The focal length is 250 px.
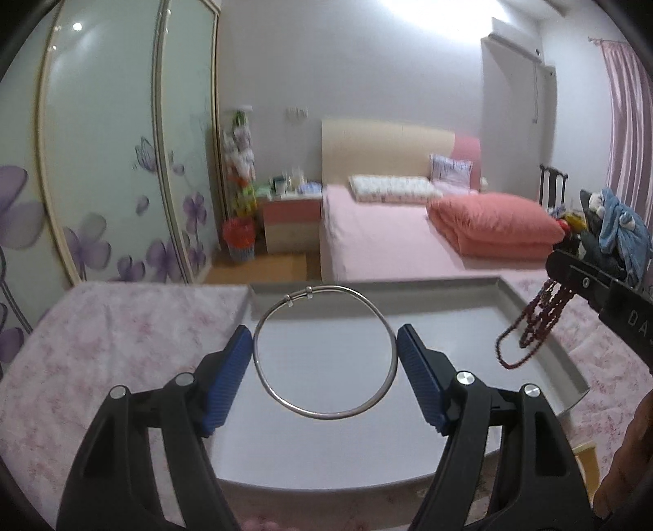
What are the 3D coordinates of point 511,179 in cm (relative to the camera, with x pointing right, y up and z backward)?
(196.5, 91.5, -199.4)

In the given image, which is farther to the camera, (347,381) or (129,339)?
(129,339)

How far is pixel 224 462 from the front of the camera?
0.417 feet

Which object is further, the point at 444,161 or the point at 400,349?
the point at 444,161

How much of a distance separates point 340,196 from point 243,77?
1.314 m

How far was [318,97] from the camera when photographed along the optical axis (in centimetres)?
167.1

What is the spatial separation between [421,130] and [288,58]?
1251 millimetres

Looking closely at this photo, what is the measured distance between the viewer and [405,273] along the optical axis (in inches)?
36.49

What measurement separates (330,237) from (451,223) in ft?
2.038

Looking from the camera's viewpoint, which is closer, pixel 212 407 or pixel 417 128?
pixel 212 407

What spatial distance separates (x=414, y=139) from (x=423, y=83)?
1.823 feet

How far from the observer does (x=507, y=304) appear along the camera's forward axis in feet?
0.820

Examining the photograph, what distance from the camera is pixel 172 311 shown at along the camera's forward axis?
274mm

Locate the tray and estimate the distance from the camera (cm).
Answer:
(463, 361), 20.7 cm

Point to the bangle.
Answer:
(261, 368)

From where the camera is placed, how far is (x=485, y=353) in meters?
0.211

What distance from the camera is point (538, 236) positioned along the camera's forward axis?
0.900 m

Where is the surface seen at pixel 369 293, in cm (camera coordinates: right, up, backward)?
(4.9, -3.0, -27.7)

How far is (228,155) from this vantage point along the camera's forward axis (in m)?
1.700
